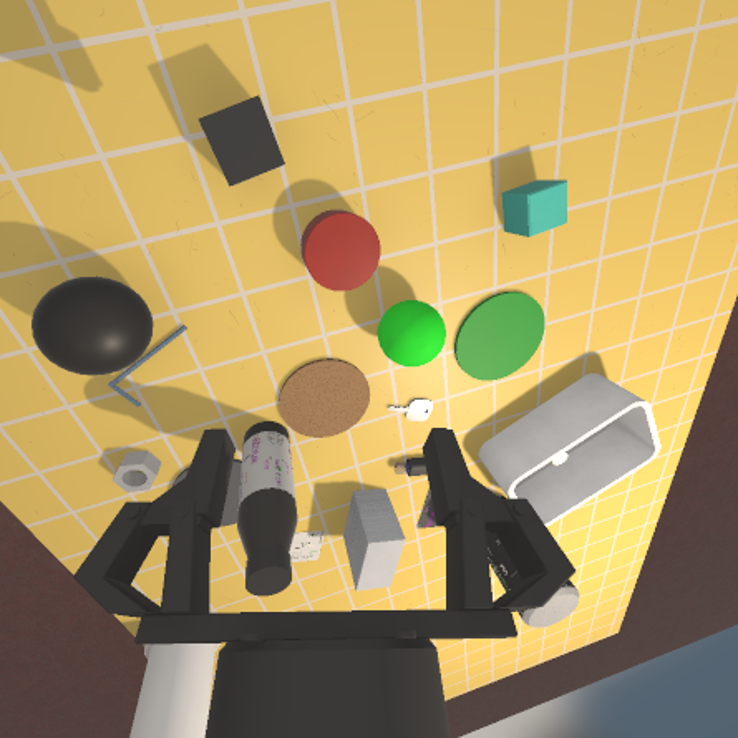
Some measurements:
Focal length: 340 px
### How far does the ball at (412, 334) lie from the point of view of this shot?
About 26 centimeters

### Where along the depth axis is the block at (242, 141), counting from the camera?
About 18 centimeters

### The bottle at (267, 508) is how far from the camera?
About 25 centimeters

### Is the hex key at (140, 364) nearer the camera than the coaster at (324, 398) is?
Yes

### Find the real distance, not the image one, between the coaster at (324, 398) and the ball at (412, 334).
About 12 centimeters

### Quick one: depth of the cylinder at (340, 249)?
About 24 centimeters

